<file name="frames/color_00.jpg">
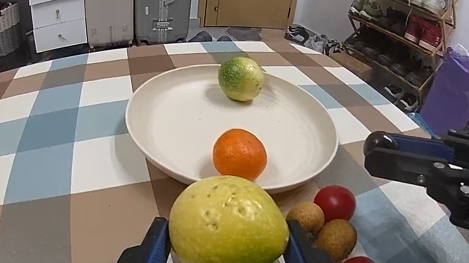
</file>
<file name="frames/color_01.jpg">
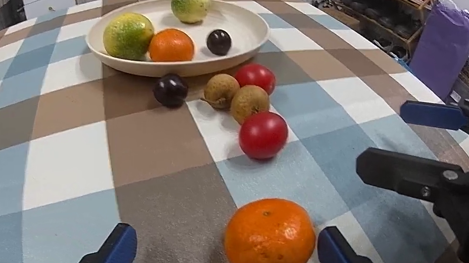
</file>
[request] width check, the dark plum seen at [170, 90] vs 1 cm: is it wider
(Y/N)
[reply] Y
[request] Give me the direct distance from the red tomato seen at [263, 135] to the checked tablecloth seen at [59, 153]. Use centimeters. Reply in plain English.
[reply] Somewhere around 14 cm.
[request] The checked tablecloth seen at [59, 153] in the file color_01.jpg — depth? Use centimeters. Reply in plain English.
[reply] The camera is 17 cm from the checked tablecloth seen at [59, 153] in the file color_01.jpg.
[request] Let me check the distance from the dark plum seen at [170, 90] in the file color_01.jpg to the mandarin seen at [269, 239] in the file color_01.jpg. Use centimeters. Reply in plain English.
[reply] Roughly 13 cm in a straight line.
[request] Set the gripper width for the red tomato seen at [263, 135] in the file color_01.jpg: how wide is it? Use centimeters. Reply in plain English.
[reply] Just about 3 cm.
